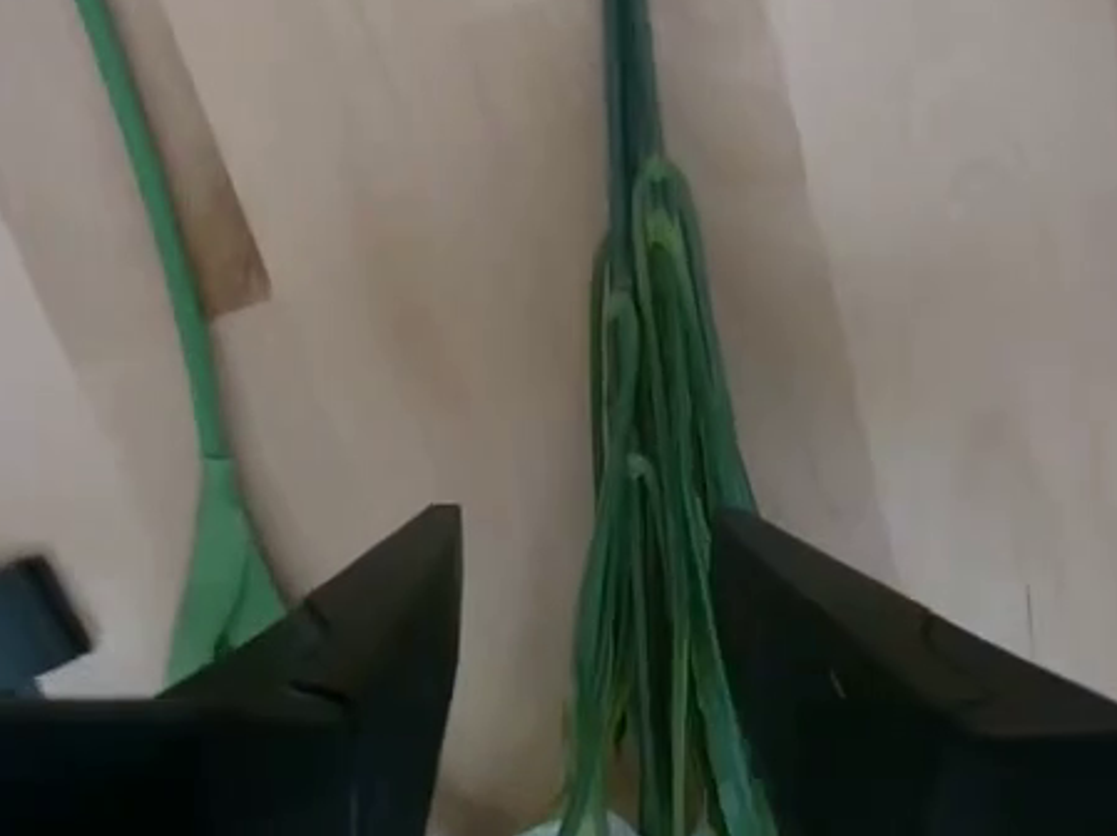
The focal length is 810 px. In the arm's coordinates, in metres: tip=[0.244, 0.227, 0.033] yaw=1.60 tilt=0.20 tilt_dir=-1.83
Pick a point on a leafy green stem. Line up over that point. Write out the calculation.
Leafy green stem: at (648, 419)
Spot straight below the gripper: (610, 455)
Offset right in the picture ≈ 0.005 m
Offset up in the picture ≈ 0.006 m
Picture right, in the arm's axes = (cos(yaw), sin(yaw)) = (cos(1.60), sin(1.60)) = (-0.029, 1.000)
Picture up, in the arm's axes = (-sin(yaw), cos(yaw)) = (-1.000, -0.029)
Move = offset right * picture right + offset up * picture up = 0.005 * (-0.029, 1.000) + 0.006 * (-1.000, -0.029) = (-0.006, 0.005) m
New position = tip + move = (0.244, 0.227) + (-0.006, 0.005) = (0.238, 0.232) m
Length of the move = sqrt((-0.006)^2 + 0.005^2) = 0.008 m
Lined up already (within 0.02 m)? 0.008 < 0.02, so yes
